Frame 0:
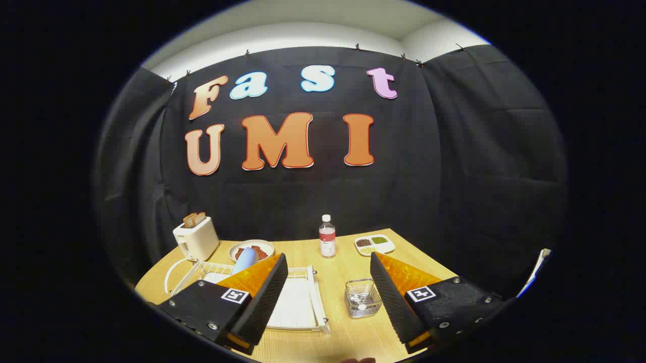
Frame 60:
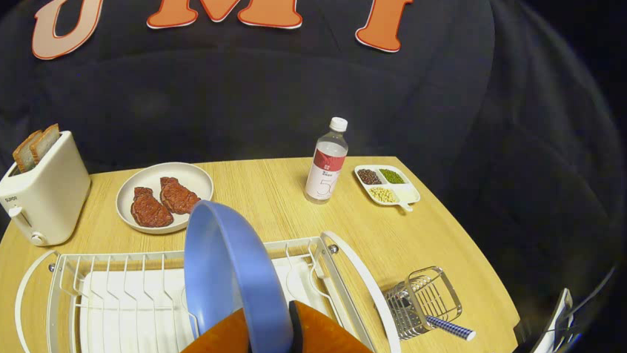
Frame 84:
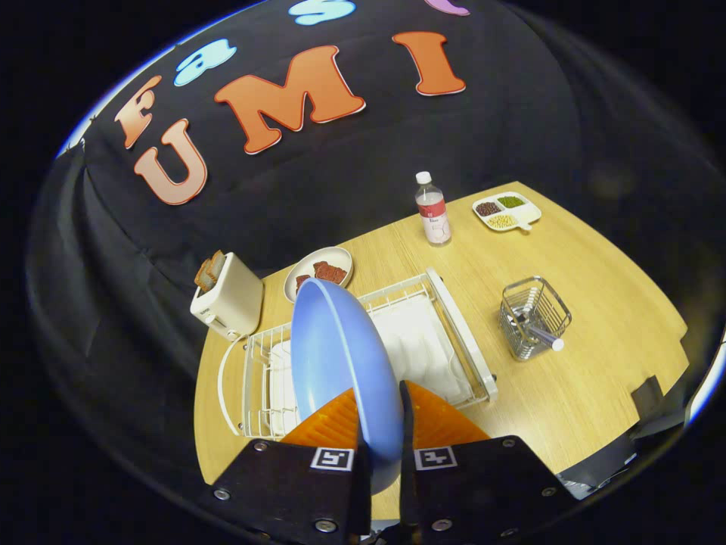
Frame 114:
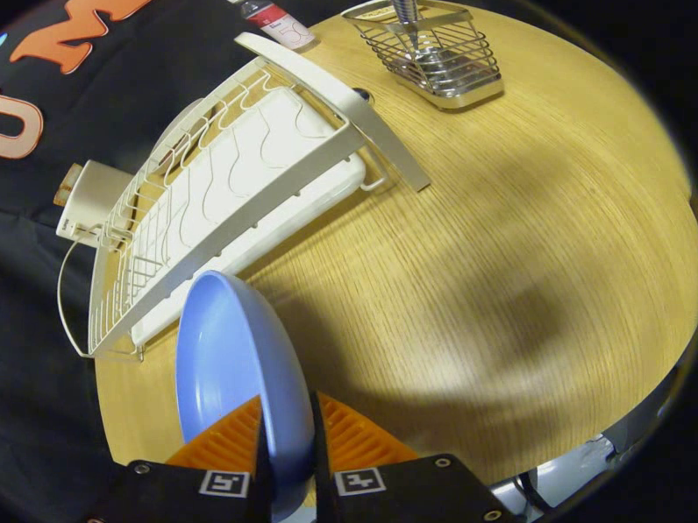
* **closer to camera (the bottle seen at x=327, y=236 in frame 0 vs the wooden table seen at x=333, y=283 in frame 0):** the wooden table
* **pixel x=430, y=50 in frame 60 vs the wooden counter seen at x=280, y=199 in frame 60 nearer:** the wooden counter seen at x=280, y=199 in frame 60
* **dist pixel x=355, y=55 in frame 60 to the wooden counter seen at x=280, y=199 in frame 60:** 18.3 in
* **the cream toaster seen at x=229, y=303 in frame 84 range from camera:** 19.6 in
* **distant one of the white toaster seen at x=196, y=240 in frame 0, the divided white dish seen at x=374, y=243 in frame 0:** the divided white dish
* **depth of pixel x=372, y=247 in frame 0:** 23.7 in
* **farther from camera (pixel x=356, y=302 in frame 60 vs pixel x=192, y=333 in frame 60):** pixel x=356, y=302 in frame 60
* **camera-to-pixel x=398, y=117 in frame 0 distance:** 30.7 in
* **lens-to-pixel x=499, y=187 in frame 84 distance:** 25.5 in
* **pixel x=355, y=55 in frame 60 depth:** 22.1 in
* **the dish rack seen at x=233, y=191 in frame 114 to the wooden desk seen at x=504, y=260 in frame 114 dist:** 10.5 in
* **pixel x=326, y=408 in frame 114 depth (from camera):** 4.5 in
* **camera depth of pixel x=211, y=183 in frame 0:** 27.9 in
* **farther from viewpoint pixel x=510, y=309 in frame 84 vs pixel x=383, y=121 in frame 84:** pixel x=383, y=121 in frame 84
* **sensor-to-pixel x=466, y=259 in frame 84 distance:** 19.1 in
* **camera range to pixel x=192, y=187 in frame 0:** 27.3 in
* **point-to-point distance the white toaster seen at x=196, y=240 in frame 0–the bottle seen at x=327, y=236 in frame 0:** 19.3 in
